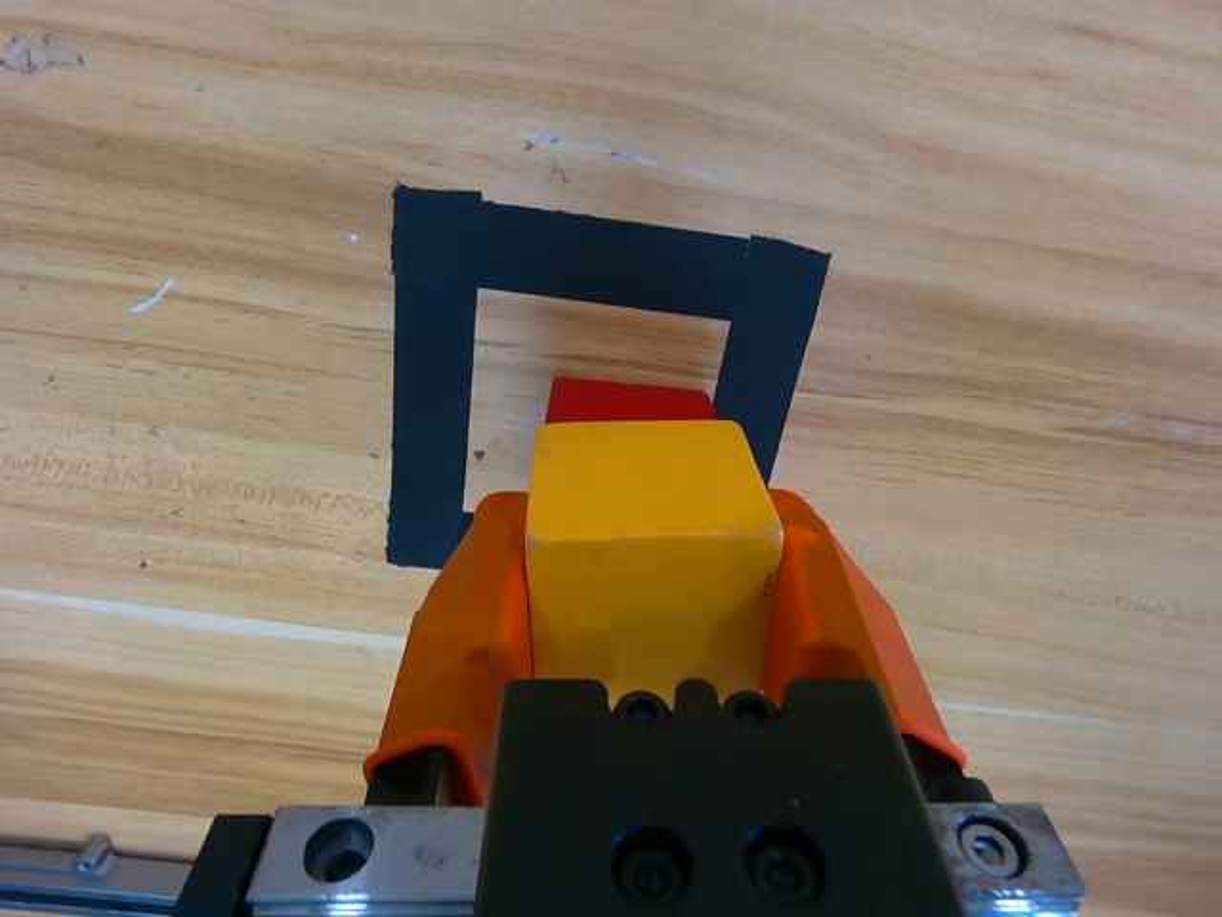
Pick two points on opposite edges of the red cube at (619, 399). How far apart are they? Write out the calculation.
True size ≈ 4.1 cm
Opposite edges: (548, 401), (708, 397)
Size in pixels = sqrt((708 - 548)^2 + (401 - 397)^2) = 160 px
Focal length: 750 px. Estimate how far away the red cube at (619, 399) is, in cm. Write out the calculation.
Depth = focal length * true size / size in pixels = 750 * 4.1 / 160 = 19.2 cm
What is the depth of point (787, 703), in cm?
8.0
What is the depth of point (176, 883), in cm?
26.5
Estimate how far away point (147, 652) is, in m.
0.23
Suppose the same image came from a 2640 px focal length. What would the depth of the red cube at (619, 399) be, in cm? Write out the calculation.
Depth = focal length * true size / size in pixels = 2640 * 4.1 / 160 = 67.6 cm
